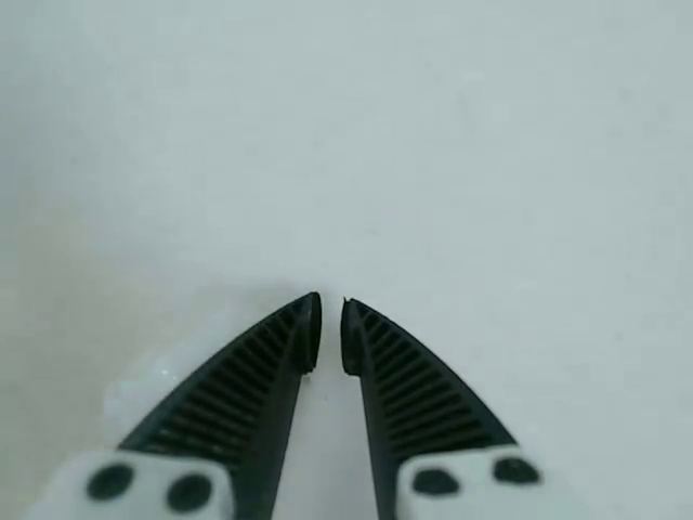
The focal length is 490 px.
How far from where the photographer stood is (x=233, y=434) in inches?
3.54

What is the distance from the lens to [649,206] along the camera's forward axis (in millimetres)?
171

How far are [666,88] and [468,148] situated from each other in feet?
0.24

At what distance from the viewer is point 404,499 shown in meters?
0.07

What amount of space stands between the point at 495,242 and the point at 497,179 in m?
0.02

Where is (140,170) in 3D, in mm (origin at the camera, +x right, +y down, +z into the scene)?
(-70, -29, 160)

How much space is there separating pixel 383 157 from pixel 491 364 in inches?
3.17

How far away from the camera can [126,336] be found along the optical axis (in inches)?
6.29

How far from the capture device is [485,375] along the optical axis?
0.559ft

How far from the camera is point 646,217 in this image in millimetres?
172

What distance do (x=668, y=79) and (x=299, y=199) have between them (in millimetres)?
134

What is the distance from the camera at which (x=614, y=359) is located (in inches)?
6.84

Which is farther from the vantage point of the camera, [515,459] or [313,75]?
[313,75]

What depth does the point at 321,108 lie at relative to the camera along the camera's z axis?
16.2 centimetres

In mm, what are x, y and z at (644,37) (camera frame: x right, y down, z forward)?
(99, -76, 166)

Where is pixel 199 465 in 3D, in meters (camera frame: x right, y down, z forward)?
(-0.025, 0.033, 0.078)

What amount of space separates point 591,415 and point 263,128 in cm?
15.2

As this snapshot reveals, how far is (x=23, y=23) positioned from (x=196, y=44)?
0.183ft

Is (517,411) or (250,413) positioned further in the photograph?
(517,411)

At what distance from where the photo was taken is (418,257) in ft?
0.55
